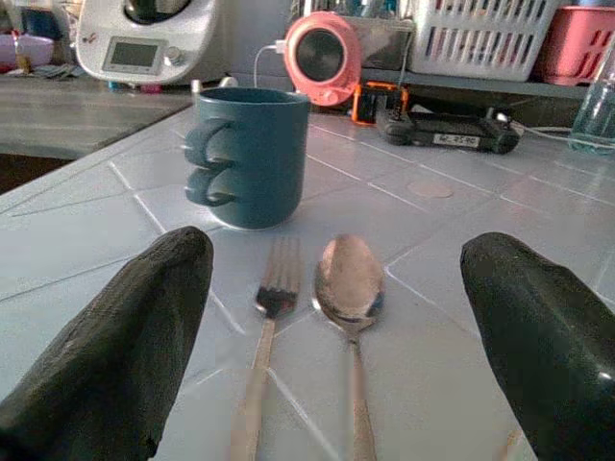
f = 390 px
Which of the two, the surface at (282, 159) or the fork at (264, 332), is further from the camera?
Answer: surface at (282, 159)
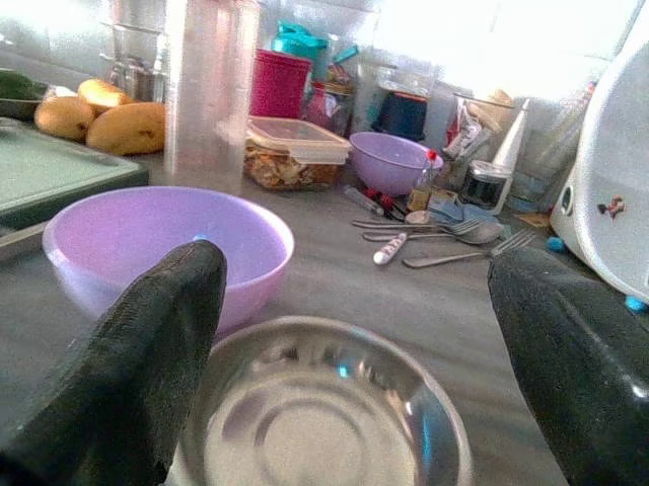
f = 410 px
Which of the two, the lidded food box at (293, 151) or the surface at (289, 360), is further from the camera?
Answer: lidded food box at (293, 151)
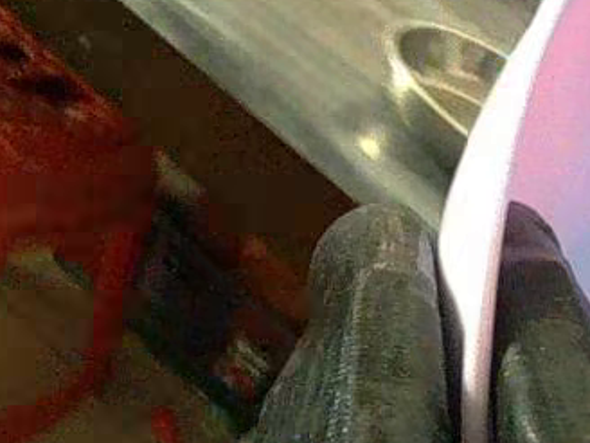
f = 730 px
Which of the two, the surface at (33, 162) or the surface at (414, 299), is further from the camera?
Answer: surface at (33, 162)
